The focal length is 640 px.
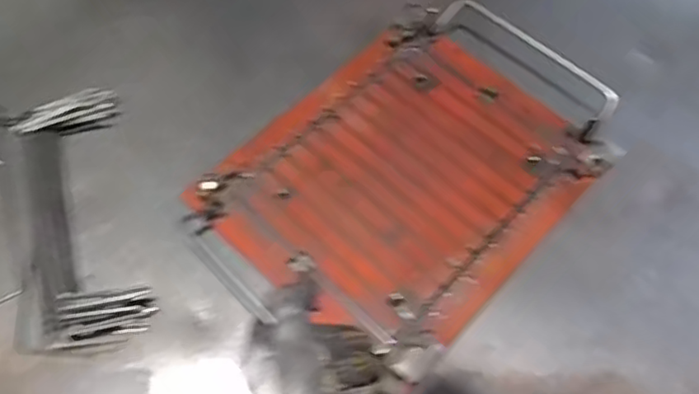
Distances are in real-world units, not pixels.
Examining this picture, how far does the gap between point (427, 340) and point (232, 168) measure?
21.9cm

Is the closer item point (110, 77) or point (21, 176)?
point (21, 176)

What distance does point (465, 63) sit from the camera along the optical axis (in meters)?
0.625

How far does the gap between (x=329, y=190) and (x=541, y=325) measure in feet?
0.666

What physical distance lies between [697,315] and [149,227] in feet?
1.486

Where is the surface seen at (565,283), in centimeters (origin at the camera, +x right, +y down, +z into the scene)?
(17.5, 7.1, 52.8)

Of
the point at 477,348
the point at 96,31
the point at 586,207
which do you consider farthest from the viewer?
the point at 96,31

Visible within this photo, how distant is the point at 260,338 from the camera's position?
17.14 inches

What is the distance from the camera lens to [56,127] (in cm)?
56.0

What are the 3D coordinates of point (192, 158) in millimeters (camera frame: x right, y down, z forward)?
(-140, -34, 564)

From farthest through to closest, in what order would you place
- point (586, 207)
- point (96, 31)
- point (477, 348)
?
point (96, 31), point (586, 207), point (477, 348)

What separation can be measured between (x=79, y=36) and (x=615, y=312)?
553 mm

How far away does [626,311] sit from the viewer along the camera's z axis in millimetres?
524

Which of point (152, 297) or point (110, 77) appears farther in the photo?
point (110, 77)

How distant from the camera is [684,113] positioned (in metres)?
0.630

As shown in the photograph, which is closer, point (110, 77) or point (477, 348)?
point (477, 348)

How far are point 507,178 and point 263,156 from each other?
0.214 m

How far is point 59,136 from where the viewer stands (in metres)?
0.558

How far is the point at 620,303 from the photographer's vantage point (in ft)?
1.726

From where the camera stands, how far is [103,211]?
1.749ft

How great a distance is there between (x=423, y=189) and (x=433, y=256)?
0.062 m

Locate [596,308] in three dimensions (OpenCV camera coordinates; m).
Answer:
(0.198, 0.090, 0.523)

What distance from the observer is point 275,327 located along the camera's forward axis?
1.434ft
